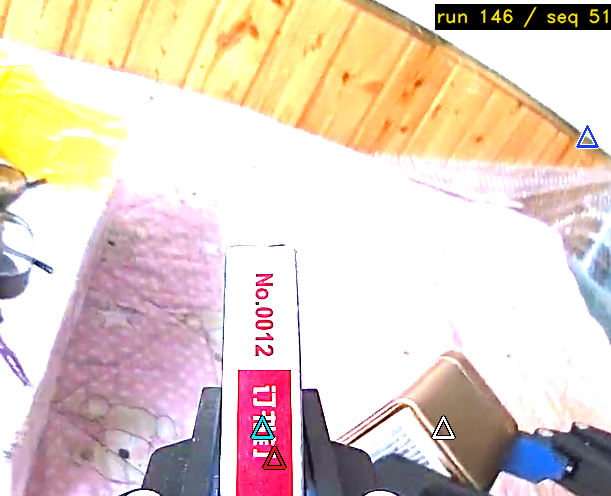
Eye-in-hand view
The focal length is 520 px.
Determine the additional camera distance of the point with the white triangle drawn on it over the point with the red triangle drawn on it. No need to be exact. 7 centimeters
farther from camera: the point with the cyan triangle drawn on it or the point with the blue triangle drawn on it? The point with the blue triangle drawn on it
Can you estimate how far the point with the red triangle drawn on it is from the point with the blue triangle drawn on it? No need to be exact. 102 centimeters
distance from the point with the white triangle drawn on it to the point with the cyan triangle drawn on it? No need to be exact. 9 centimeters
